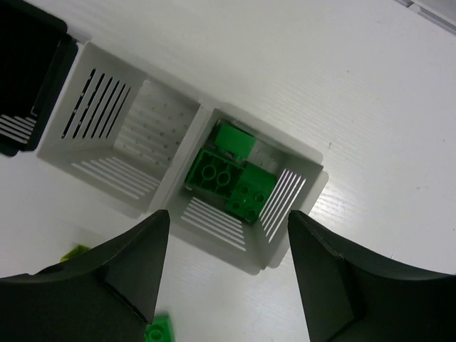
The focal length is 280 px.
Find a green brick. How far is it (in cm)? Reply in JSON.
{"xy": [231, 140], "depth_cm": 23.8}
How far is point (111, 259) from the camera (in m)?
0.081
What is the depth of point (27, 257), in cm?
28.0
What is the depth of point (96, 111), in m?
0.206
